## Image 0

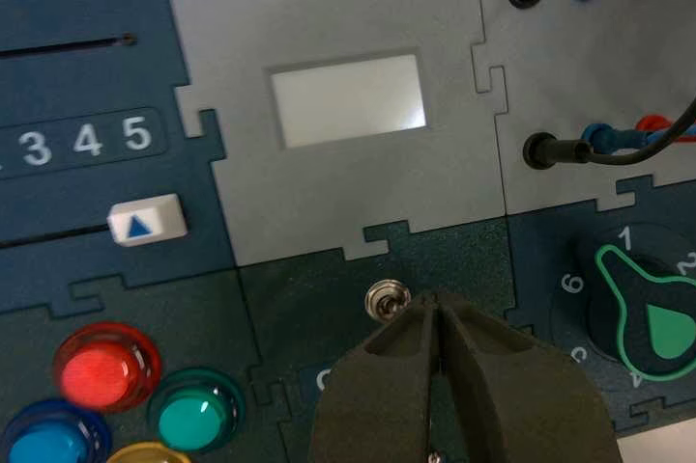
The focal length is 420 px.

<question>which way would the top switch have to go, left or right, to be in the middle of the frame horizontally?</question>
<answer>Right.</answer>
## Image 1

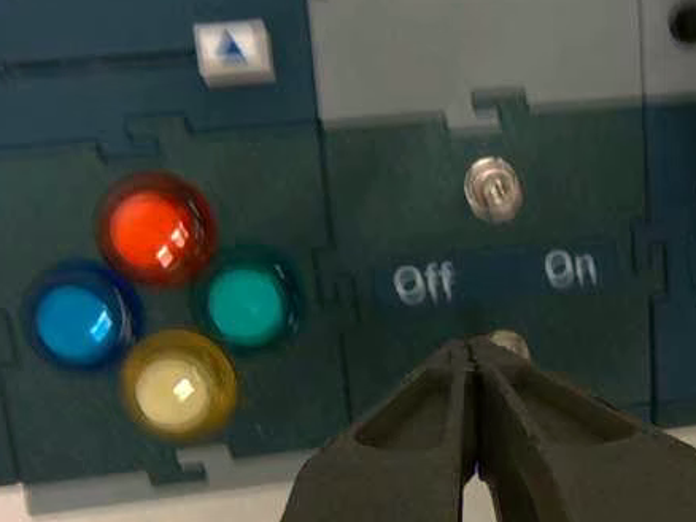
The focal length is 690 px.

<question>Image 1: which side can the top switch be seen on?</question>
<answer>Right.</answer>
